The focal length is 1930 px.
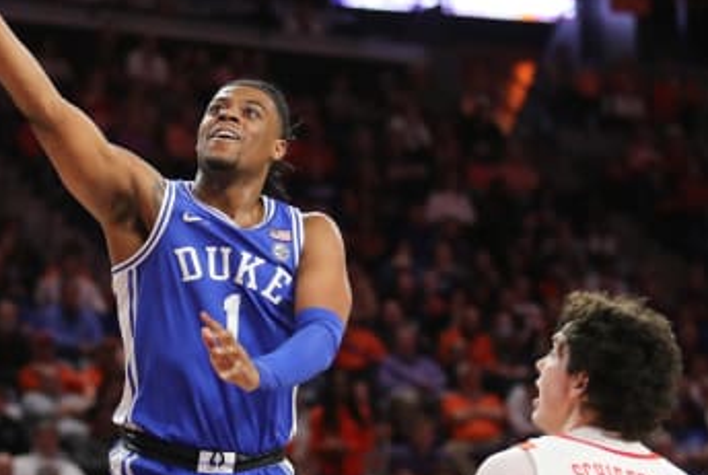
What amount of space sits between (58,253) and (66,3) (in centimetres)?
489

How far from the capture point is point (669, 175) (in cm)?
2213

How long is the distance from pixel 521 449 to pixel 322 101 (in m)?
17.6

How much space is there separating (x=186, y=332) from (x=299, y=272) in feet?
1.32

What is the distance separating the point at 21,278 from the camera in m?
16.1

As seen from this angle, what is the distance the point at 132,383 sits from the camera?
17.5 ft

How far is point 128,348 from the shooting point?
17.6ft

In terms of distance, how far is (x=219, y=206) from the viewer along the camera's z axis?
5531mm

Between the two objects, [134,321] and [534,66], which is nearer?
[134,321]

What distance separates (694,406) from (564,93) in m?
7.07

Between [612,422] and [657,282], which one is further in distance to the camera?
[657,282]

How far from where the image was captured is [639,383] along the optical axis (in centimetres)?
425

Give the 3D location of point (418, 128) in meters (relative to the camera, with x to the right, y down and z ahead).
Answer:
(0.70, -1.19, 21.11)

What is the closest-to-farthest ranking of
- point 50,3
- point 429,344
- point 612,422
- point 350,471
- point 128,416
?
1. point 612,422
2. point 128,416
3. point 350,471
4. point 429,344
5. point 50,3

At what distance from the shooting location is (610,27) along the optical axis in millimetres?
25206

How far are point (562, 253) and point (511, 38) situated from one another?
5.60m

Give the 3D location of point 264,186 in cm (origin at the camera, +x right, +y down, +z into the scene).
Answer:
(-27, -16, 587)

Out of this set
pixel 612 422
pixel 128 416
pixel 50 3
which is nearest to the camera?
pixel 612 422

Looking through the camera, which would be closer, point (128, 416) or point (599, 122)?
point (128, 416)

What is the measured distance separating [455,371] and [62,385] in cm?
378

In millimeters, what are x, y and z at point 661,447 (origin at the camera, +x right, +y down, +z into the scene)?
(2471, 1689, 15713)

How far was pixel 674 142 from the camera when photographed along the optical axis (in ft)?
74.6

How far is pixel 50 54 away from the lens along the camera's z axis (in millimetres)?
19993
